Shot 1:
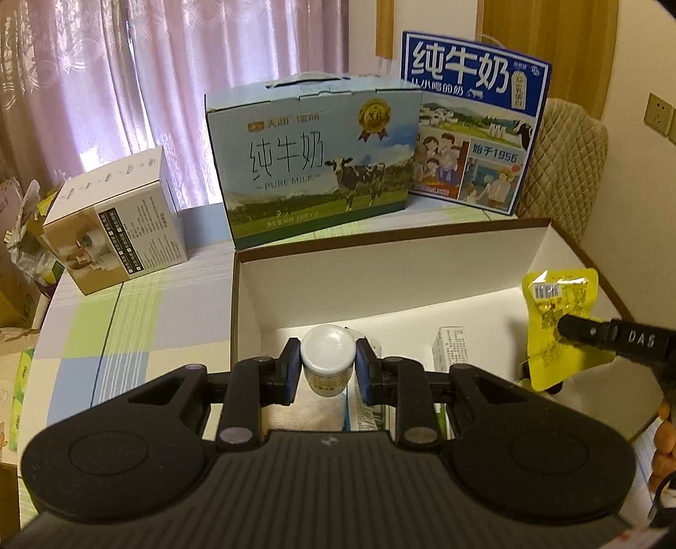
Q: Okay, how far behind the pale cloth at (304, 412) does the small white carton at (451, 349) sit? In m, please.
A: Something like 0.056 m.
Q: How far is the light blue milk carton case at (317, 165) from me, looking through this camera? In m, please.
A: The light blue milk carton case at (317, 165) sits about 0.384 m away.
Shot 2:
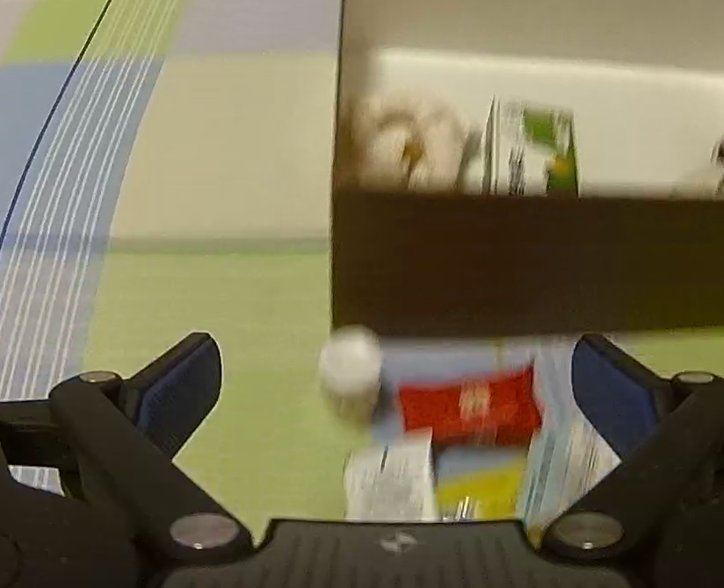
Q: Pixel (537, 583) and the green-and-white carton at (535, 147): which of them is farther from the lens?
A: The farther one is the green-and-white carton at (535, 147).
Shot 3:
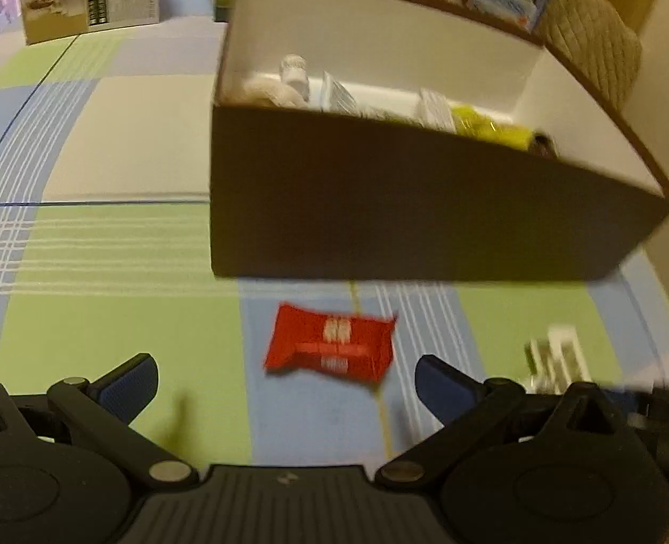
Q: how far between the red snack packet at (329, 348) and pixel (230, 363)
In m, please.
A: About 0.054 m.
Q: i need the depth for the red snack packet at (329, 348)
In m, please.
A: Maybe 0.194 m.
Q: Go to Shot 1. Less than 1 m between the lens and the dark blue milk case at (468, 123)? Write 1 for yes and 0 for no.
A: 1
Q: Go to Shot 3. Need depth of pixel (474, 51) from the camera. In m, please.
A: 0.363 m or so.
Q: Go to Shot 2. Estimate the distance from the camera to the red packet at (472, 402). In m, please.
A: 0.297 m from the camera.
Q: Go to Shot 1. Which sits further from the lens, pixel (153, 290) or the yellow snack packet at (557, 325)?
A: Pixel (153, 290) lies farther out.
